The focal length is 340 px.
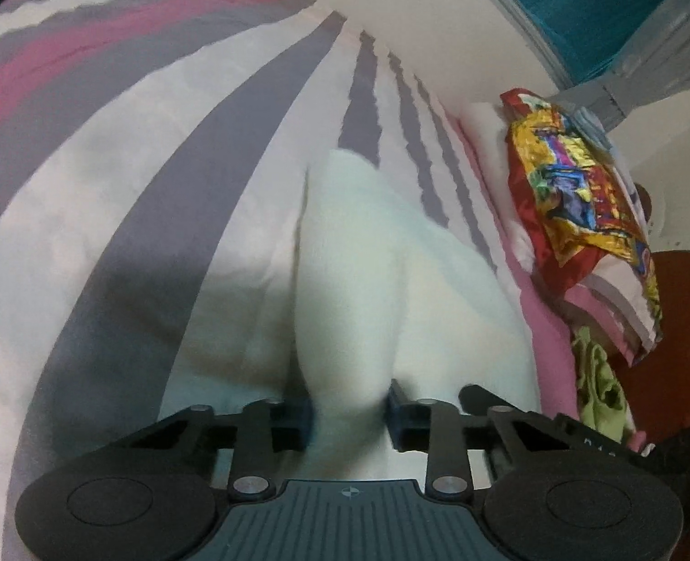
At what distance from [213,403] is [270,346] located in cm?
3.8

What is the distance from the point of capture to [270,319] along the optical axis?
151 mm

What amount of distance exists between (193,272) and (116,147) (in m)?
0.08

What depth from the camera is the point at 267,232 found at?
6.87 inches

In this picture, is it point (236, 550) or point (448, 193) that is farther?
point (448, 193)

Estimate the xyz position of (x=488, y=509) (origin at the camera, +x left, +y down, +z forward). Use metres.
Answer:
(-0.026, 0.041, 0.047)

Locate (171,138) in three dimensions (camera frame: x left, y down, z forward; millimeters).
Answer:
(98, -82, 162)

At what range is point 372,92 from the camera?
46.5 cm

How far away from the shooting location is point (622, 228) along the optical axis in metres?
0.43

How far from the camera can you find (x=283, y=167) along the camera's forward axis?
0.21 metres

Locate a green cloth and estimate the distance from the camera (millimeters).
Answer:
(596, 382), 484 millimeters

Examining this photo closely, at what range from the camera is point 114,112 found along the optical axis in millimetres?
142

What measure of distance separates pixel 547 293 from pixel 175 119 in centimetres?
60.9

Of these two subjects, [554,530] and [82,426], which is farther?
[82,426]

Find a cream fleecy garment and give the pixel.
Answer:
(396,287)

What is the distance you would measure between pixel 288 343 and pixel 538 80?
117.2 cm

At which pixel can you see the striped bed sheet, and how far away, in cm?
(146, 182), 13.8 cm

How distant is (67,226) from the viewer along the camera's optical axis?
0.10m

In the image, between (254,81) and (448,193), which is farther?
(448,193)

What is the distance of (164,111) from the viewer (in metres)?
0.17
